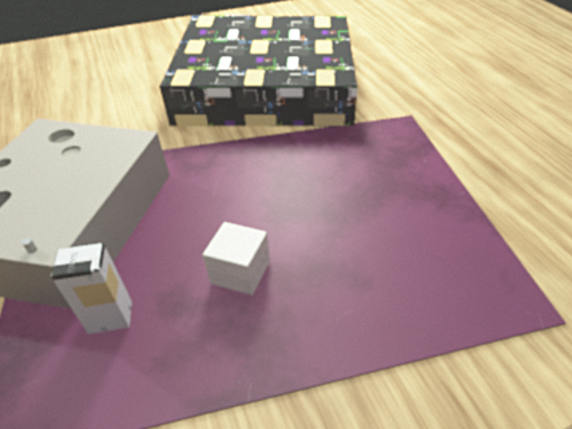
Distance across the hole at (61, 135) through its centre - 0.9 inches
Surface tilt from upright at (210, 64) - 90°
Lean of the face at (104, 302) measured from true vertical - 0°
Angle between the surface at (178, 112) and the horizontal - 90°
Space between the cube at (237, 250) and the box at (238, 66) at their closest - 7.5 inches
